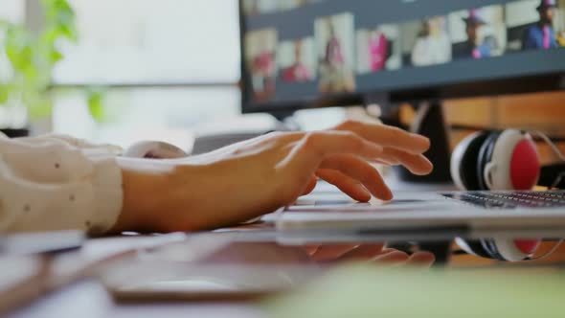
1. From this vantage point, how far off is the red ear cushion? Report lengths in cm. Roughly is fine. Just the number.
91
